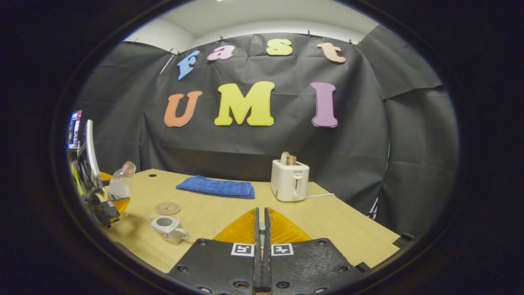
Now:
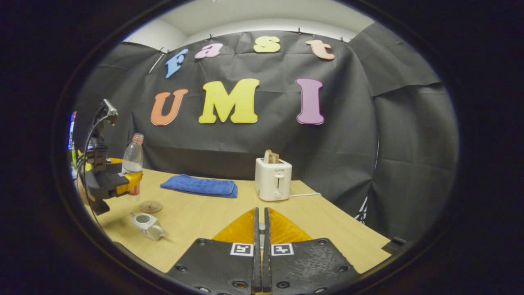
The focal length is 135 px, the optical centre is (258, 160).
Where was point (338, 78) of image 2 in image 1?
[350, 81]
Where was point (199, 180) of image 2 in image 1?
[216, 181]
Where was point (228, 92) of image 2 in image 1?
[244, 95]
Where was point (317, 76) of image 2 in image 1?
[330, 79]
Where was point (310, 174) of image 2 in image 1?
[324, 175]
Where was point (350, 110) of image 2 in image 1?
[362, 113]
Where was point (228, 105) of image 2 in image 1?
[244, 108]
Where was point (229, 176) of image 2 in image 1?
[246, 177]
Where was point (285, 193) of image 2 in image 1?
[302, 193]
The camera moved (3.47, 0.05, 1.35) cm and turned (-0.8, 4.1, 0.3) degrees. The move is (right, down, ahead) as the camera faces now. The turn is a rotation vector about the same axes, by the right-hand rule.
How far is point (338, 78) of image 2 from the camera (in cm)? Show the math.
Match in image 1: (350, 81)
Lens distortion: too large to triangulate
Depth ≈ 54.7 cm
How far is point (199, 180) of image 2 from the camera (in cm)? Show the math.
Match in image 1: (216, 181)
Lens distortion: too large to triangulate
Depth ≈ 60.2 cm
